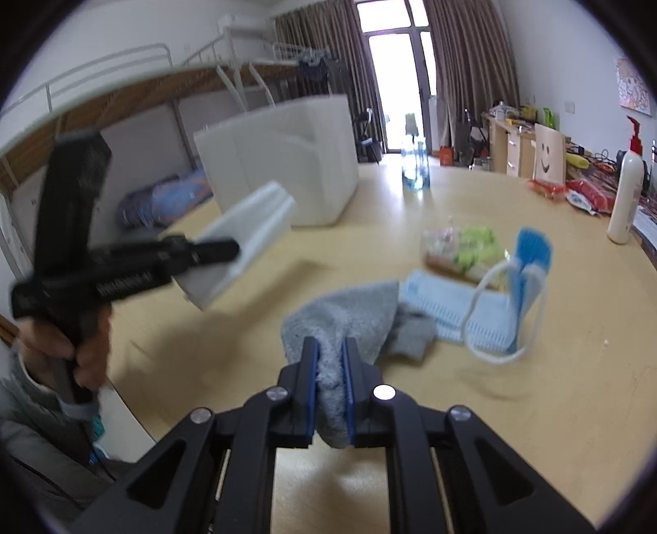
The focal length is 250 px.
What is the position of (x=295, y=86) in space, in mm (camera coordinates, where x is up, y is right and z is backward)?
(3035, -519, -3060)

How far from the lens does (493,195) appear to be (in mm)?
317

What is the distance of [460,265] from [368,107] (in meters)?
3.707

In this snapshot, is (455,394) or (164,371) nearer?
(455,394)

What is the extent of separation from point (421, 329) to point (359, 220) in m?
0.190

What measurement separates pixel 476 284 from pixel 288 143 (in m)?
0.235

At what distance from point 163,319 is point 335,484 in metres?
0.233

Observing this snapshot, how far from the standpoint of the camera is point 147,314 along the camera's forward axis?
243mm

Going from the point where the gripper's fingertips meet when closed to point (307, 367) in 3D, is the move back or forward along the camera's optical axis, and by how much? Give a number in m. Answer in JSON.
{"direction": "back", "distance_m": 0.039}

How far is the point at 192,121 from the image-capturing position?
2.047 metres

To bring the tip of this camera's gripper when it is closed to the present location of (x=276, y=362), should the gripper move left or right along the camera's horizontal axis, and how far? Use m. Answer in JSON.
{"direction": "left", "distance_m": 0.039}

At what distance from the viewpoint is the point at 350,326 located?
0.111 m

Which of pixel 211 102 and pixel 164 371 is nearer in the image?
pixel 164 371

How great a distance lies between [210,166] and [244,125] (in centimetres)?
8.2

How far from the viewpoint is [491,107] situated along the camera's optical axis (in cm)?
212.9

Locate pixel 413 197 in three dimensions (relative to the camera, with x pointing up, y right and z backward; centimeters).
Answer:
(12.0, 12.3, -33.9)

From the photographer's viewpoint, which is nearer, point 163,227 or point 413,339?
point 413,339

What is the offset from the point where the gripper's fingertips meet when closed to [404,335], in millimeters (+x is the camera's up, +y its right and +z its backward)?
(1, 47, -24)

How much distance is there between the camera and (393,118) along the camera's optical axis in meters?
3.041

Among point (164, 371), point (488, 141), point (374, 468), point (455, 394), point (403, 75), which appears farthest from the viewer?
point (403, 75)

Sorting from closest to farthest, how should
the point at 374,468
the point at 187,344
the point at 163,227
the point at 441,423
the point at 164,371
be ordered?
the point at 441,423 → the point at 374,468 → the point at 164,371 → the point at 187,344 → the point at 163,227

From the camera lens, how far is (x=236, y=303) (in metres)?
0.229

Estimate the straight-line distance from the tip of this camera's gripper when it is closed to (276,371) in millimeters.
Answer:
58

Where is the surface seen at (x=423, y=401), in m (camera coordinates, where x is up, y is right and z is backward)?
(-0.071, 0.056, -0.128)

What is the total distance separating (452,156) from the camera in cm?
259.2

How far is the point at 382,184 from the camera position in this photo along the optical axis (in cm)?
40.0

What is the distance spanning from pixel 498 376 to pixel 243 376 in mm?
174
